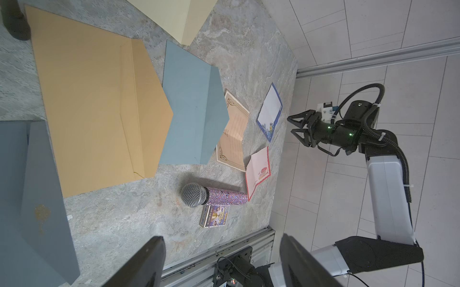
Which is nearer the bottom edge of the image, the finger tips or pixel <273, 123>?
The finger tips.
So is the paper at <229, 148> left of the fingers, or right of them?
Right.
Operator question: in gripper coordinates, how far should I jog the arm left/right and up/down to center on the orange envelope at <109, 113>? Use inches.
Left by 6.9 inches, then up by 1.0 inches.
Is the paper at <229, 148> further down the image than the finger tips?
No.
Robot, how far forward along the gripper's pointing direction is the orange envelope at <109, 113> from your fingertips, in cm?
18.2 centimetres.
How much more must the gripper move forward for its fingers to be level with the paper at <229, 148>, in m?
0.329 metres.
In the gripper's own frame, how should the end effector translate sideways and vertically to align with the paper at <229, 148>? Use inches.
Right by 0.6 inches, then down by 4.1 inches.
